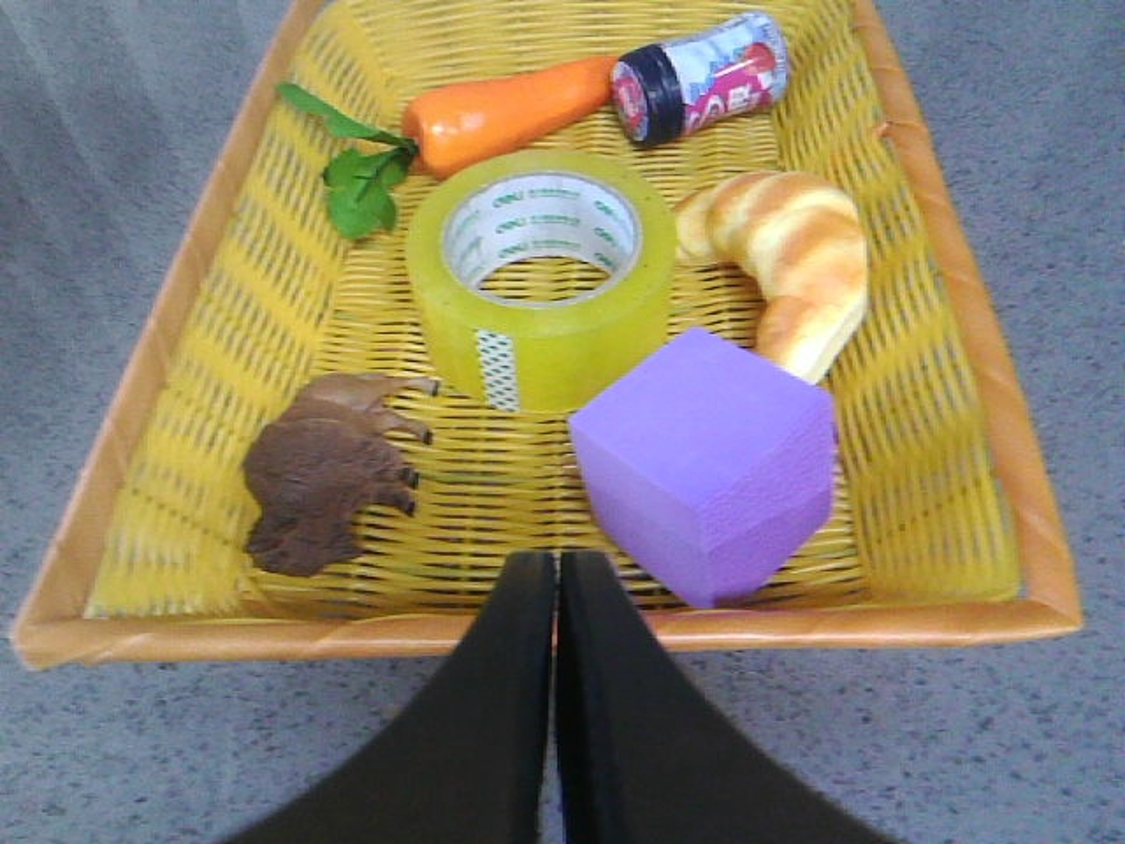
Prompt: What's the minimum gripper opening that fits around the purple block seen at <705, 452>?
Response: Approximately 8.3cm

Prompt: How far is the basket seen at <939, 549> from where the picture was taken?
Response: Approximately 27.0cm

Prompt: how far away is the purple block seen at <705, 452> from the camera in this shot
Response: Approximately 25.8cm

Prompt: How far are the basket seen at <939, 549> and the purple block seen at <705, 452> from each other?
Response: Approximately 8.1cm

